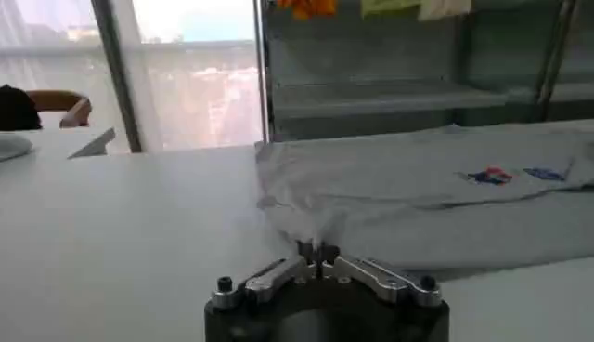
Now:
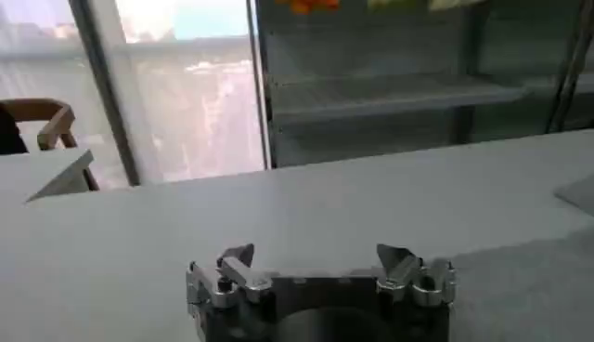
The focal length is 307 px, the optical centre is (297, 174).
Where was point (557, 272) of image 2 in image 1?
[472, 208]
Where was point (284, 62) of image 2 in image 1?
[286, 65]
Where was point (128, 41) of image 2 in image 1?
[142, 41]
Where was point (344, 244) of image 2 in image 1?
[317, 190]
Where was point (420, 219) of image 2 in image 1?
[380, 177]
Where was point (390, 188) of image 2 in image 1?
[361, 157]
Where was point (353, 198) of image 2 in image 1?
[330, 163]
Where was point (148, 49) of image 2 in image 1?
[162, 49]
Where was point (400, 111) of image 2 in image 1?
[390, 111]
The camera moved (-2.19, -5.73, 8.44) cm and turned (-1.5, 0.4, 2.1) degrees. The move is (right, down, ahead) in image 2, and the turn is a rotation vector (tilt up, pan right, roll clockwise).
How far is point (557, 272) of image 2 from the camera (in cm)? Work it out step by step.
In image 1: (472, 208)
Lens distortion: small
Corrected for the turn = (472, 208) rotated by (1.5, -0.4, -2.1) degrees = (470, 193)
Shift in x = 470 - 557 = -87 px
Pixels from centre = 470 - 297 = 173 px
Depth = (focal length * move right - pixels from centre * move ahead) / shift = (307 * (-2.19) - 173 * 8.44) / (-87) = (-672.33 - 1460.12) / (-87) = -2132.45 / (-87) = 24.5 cm
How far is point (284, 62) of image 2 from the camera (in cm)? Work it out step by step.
In image 1: (286, 65)
Lens distortion: small
Corrected for the turn = (286, 65) rotated by (1.5, -0.4, -2.1) degrees = (280, 56)
Shift in y = 56 - 62 = -6 px, too small to triangulate
Estimated depth: about 125.6 cm
